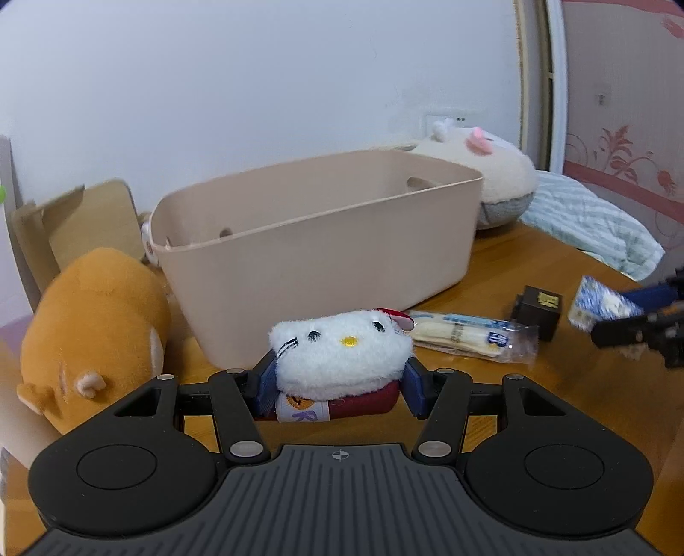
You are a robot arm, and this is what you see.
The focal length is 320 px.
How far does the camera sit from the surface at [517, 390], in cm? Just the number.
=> 8.2
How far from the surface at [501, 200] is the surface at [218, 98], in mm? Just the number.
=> 452
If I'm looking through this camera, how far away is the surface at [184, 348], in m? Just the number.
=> 0.270
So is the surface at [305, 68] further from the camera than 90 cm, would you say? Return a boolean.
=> False
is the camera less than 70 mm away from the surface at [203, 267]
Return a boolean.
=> False
